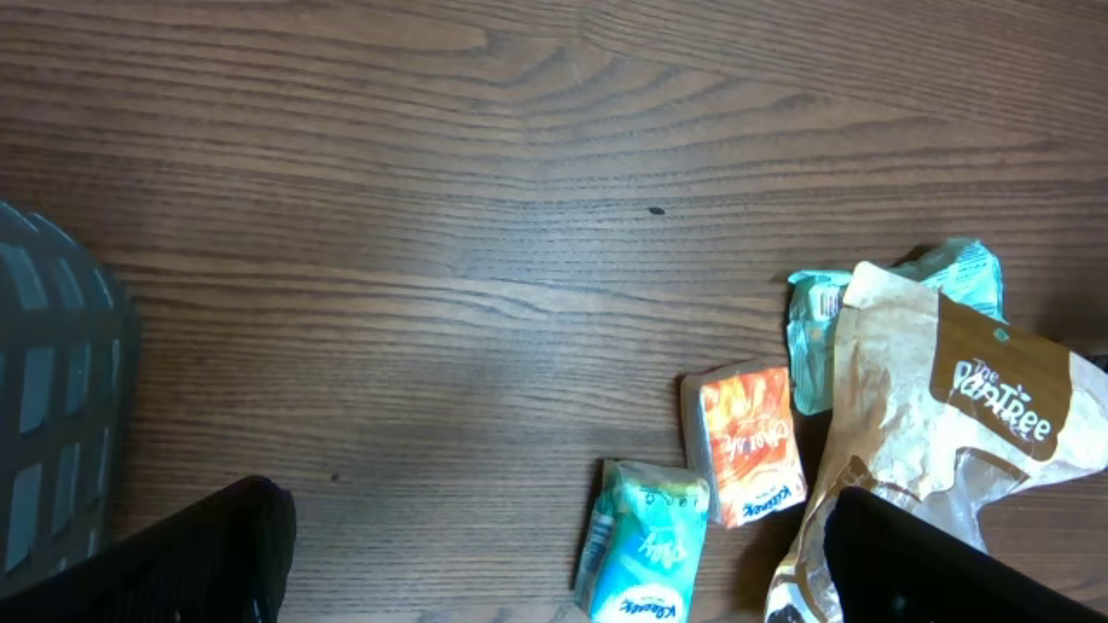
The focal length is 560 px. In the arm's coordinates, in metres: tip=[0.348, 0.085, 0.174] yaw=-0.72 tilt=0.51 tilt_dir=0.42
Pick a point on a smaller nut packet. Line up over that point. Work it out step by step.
Smaller nut packet: pixel (736, 414)
Going straight down, the gripper lands at: (468, 384)
Offset right in the image ≈ 0.129 m
Offset up in the image ≈ -0.015 m
Image right, in the arm's axes = (cos(yaw), sin(yaw)) = (cos(-0.72), sin(-0.72)) = (0.752, -0.659)
Image up, in the arm's axes = (-sin(yaw), cos(yaw)) = (0.659, 0.752)
Move = offset right * image right + offset up * image up = 0.129 * (0.752, -0.659) + (-0.015) * (0.659, 0.752) = (0.087, -0.096) m
Goal = tip + move = (0.348, 0.085) + (0.087, -0.096) = (0.435, -0.011) m
Length of the move = sqrt(0.087^2 + (-0.096)^2) = 0.130 m
Lined up to begin with (within 0.02 m)? 0.130 >= 0.02, so no
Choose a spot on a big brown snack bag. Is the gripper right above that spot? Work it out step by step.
Big brown snack bag: pixel (972, 417)
Going straight down, the gripper lands at: (468, 384)
Offset right in the image ≈ 0.225 m
Offset up in the image ≈ -0.012 m
Image right, in the arm's axes = (cos(yaw), sin(yaw)) = (cos(-0.72), sin(-0.72)) = (0.752, -0.659)
Image up, in the arm's axes = (-sin(yaw), cos(yaw)) = (0.659, 0.752)
Move = offset right * image right + offset up * image up = 0.225 * (0.752, -0.659) + (-0.012) * (0.659, 0.752) = (0.161, -0.157) m
Goal = tip + move = (0.348, 0.085) + (0.161, -0.157) = (0.509, -0.072) m
Length of the move = sqrt(0.161^2 + (-0.157)^2) = 0.225 m
Lined up (within 0.02 m)? 0.225 >= 0.02, so no
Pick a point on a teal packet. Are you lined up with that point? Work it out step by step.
Teal packet: pixel (648, 526)
Going straight down, the gripper lands at: (468, 384)
Offset right in the image ≈ 0.079 m
Offset up in the image ≈ -0.063 m
Image right, in the arm's axes = (cos(yaw), sin(yaw)) = (cos(-0.72), sin(-0.72)) = (0.752, -0.659)
Image up, in the arm's axes = (-sin(yaw), cos(yaw)) = (0.659, 0.752)
Move = offset right * image right + offset up * image up = 0.079 * (0.752, -0.659) + (-0.063) * (0.659, 0.752) = (0.018, -0.099) m
Goal = tip + move = (0.348, 0.085) + (0.018, -0.099) = (0.366, -0.014) m
Length of the move = sqrt(0.018^2 + (-0.099)^2) = 0.101 m
Lined up (within 0.02 m)? 0.101 >= 0.02, so no
